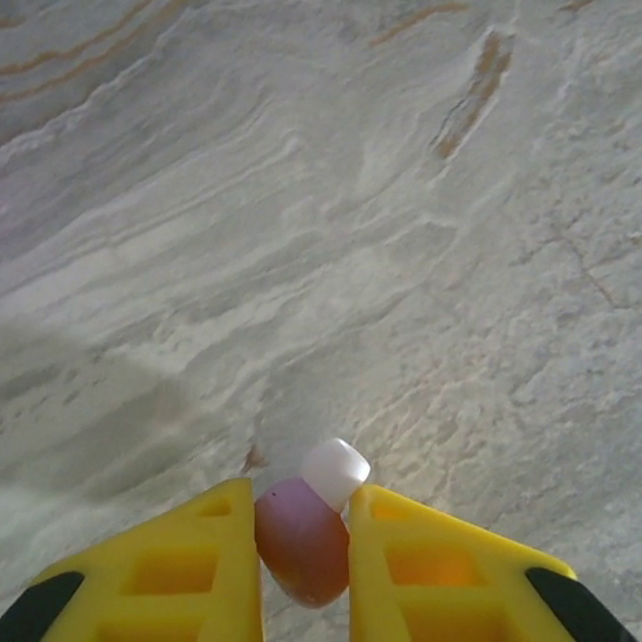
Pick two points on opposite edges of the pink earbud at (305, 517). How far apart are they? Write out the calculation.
Actual size ≈ 2.4 cm
Edges: (291, 596), (320, 444)
Size in the image = √((320 − 291)² + (596 − 444)²) = 155 px
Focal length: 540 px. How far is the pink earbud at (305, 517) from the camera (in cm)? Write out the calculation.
Depth = focal length × actual size ÷ size in the image = 540 × 2.4 ÷ 155 = 8.4 cm
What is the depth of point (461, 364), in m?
0.103
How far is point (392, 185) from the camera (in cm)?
9.6
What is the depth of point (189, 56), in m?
0.090
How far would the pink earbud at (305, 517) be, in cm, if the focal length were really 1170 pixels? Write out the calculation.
Depth = focal length × actual size ÷ size in the image = 1170 × 2.4 ÷ 155 = 18.1 cm
